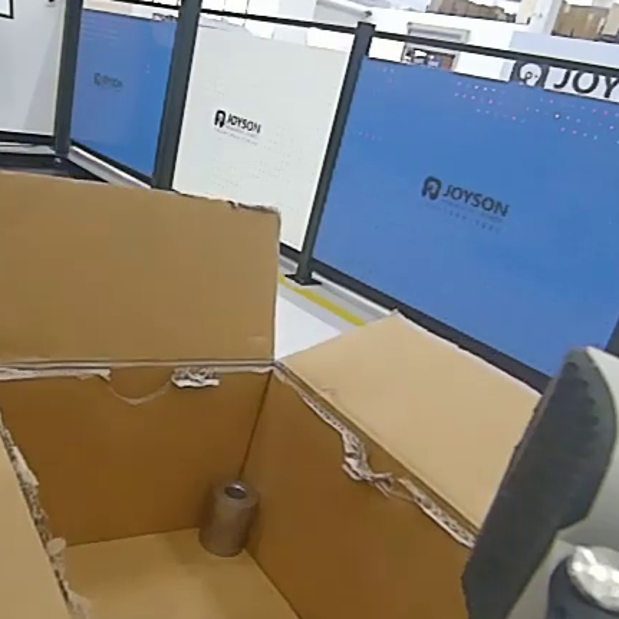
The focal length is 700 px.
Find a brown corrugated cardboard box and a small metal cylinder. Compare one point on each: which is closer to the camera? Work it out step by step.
Brown corrugated cardboard box: pixel (365, 519), depth ≈ 45.0 cm
Small metal cylinder: pixel (230, 503), depth ≈ 54.1 cm
Comparison: 45.0 < 54.1
Answer: brown corrugated cardboard box
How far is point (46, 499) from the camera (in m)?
0.50
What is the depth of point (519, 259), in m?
2.53
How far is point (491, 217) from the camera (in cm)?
259.7
